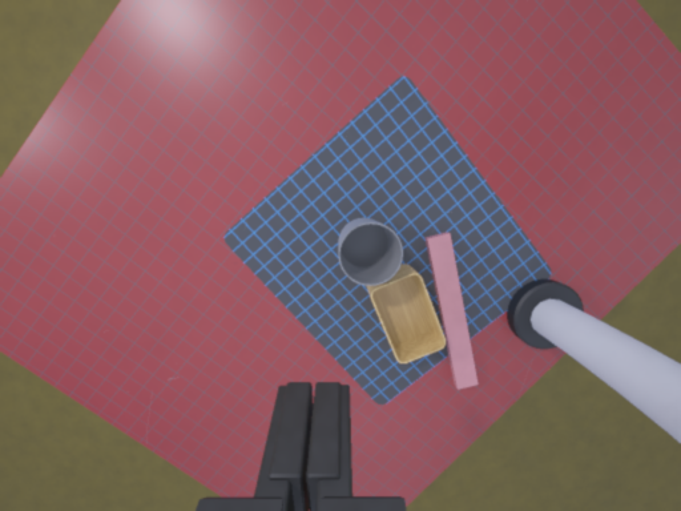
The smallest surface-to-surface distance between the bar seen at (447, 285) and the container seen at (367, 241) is 1.8 inches.
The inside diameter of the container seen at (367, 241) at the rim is 2.5 inches.
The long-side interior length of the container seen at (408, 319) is 3.8 inches.
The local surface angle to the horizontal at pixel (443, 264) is 0 degrees.
